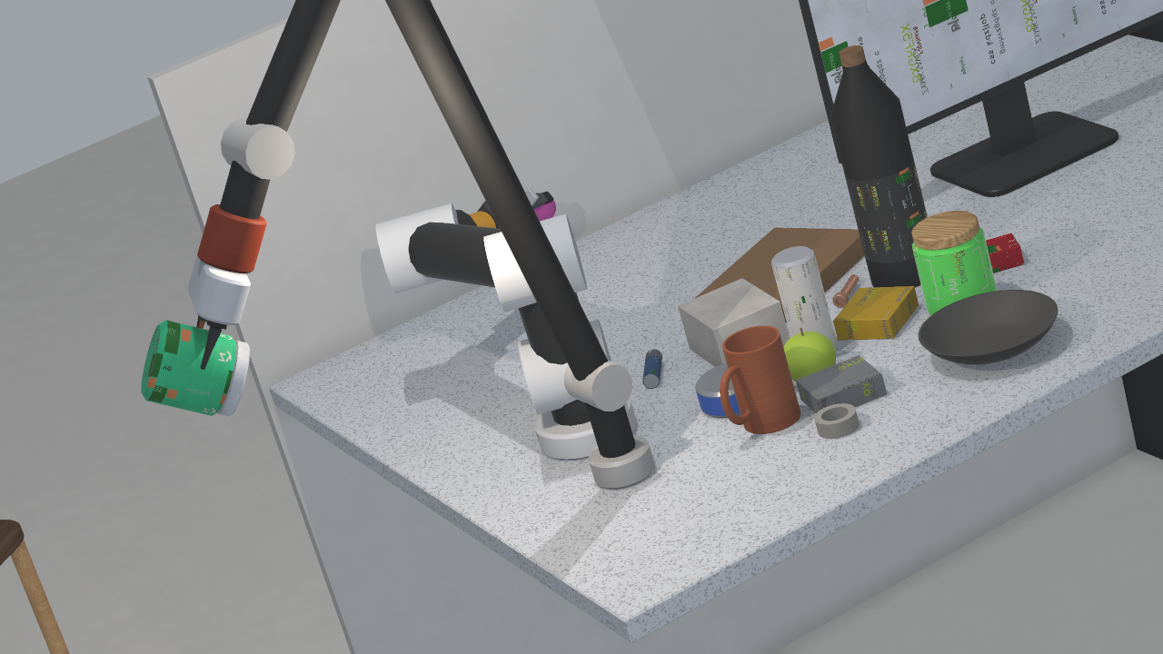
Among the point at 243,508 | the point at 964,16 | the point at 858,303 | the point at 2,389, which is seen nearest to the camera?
the point at 858,303

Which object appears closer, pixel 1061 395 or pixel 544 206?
pixel 1061 395

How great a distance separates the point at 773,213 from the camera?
148.35 inches

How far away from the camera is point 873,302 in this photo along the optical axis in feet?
10.999

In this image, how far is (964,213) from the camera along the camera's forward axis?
3.311 m

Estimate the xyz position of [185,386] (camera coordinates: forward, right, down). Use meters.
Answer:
(2.811, -0.408, 0.061)

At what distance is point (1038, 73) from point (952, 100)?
13.8 cm

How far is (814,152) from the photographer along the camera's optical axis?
3936 millimetres

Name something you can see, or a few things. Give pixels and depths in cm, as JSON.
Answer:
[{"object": "battery", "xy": [652, 369], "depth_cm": 336.9}, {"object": "mug", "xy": [759, 381], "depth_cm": 314.5}]

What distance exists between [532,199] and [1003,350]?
2.392 feet

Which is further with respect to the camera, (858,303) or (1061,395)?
(858,303)

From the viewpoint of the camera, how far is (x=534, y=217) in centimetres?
301.5

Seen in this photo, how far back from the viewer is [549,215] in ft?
11.899

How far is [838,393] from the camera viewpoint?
3162mm

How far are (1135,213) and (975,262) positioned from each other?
29.2cm

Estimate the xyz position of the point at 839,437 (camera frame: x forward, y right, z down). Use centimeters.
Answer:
(311.6, 29.4, 12.6)

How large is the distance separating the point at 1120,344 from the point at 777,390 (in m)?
0.398

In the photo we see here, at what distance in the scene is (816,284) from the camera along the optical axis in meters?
3.279
